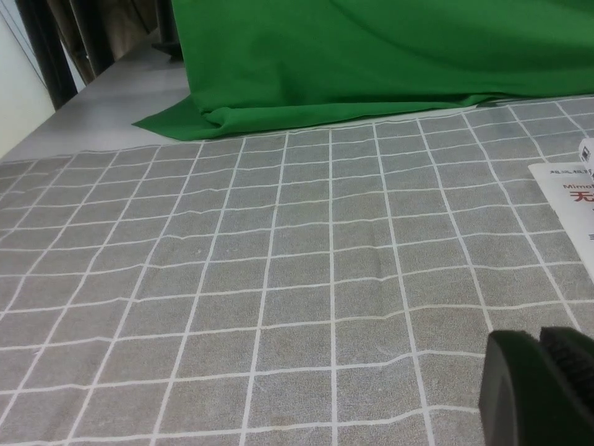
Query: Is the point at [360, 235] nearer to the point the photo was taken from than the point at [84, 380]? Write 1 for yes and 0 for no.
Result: 0
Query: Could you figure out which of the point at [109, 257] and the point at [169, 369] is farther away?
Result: As for the point at [109, 257] and the point at [169, 369], the farther away is the point at [109, 257].
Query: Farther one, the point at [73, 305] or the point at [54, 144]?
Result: Out of the point at [73, 305] and the point at [54, 144], the one further from the camera is the point at [54, 144].
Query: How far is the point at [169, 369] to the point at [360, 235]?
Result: The distance separating the point at [169, 369] and the point at [360, 235] is roughly 17.0 cm.
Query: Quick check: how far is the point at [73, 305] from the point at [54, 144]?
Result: The segment joining the point at [73, 305] and the point at [54, 144] has a length of 33.3 cm.
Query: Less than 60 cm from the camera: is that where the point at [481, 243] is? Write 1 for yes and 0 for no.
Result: 1
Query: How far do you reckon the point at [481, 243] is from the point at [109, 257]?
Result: The Euclidean distance from the point at [481, 243] to the point at [109, 257] measures 28.7 cm.
